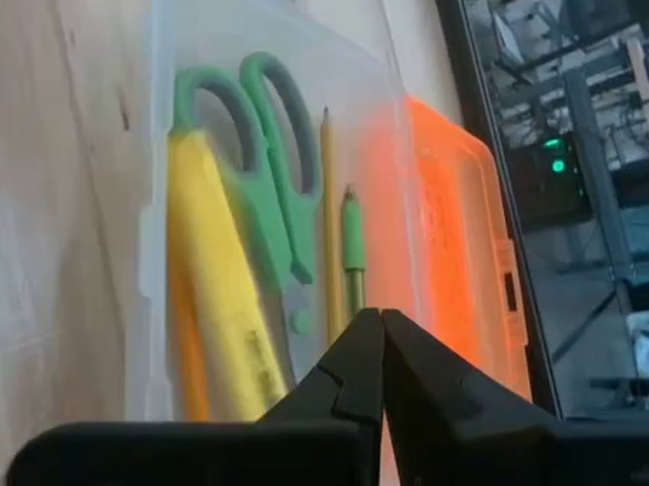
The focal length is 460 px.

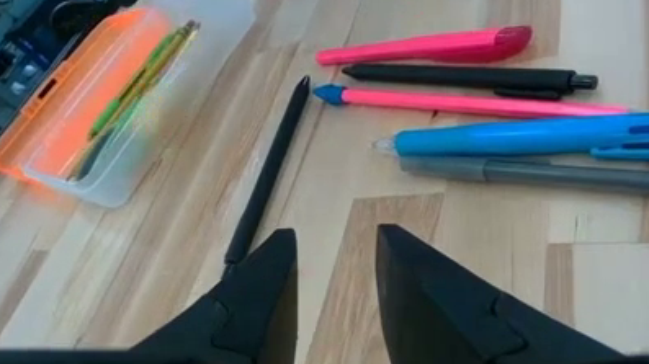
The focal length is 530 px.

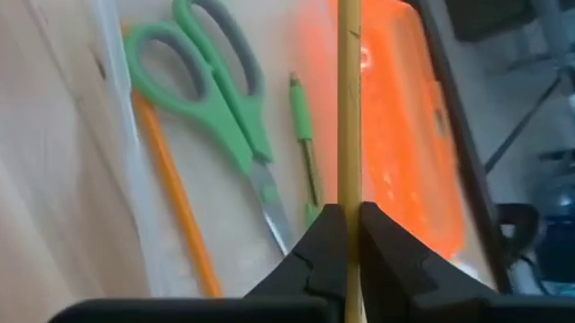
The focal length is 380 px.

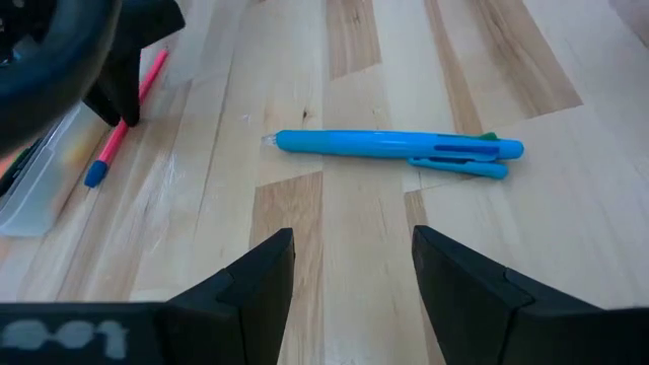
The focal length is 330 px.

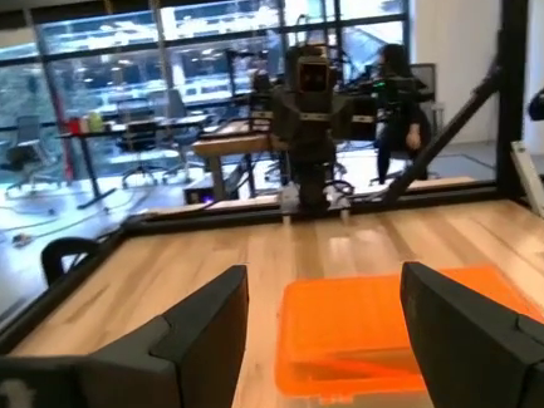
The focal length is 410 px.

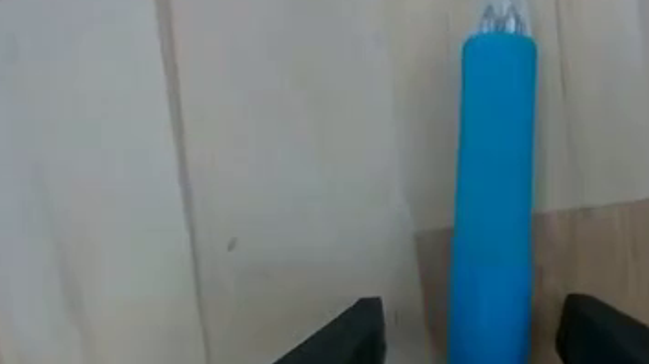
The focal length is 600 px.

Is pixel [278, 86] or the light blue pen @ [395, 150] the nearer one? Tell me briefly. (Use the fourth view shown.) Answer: The light blue pen @ [395, 150], by the look of it.
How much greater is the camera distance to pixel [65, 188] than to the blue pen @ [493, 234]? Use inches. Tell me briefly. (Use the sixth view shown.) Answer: 1.0 inches.
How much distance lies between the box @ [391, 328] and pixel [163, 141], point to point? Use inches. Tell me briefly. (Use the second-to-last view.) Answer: roughly 152.0 inches
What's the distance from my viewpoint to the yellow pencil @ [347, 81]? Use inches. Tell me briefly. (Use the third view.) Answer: 4.4 inches from the camera.
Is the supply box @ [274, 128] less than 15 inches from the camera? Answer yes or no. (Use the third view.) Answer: Yes
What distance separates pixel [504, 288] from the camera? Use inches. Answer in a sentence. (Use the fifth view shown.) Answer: I'd say 13.5 inches.
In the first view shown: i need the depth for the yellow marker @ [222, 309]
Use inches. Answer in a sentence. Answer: It's 6.0 inches away.
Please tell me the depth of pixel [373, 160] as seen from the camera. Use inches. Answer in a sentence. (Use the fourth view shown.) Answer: It's 7.1 inches away.
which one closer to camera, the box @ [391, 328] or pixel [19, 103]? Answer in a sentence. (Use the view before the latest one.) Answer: That's the box @ [391, 328].
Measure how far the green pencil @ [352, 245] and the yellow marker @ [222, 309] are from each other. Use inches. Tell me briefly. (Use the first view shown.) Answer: Looks like 3.4 inches.
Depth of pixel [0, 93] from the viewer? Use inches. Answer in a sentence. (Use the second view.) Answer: I'd estimate 123.4 inches.
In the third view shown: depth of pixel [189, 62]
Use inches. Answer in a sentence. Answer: The depth is 7.6 inches.
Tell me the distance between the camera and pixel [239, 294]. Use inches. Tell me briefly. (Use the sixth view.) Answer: 4.0 inches or so.
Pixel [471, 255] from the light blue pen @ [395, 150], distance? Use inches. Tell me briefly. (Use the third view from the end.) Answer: Straight line: 3.6 inches.
